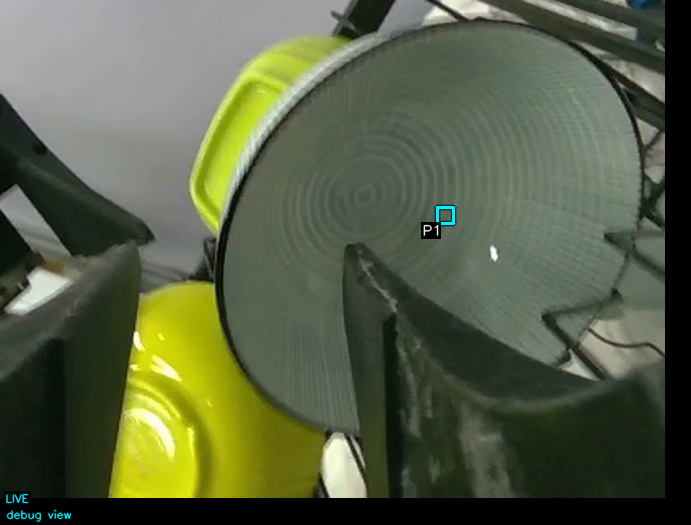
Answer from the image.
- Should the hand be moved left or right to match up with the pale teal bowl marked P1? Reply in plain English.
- With respect to the fingers, the pale teal bowl marked P1 is located on the right.
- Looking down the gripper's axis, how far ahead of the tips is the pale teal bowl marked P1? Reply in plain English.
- The remaining forward travel before the fingers are even with the pale teal bowl marked P1 is 0.022 m.
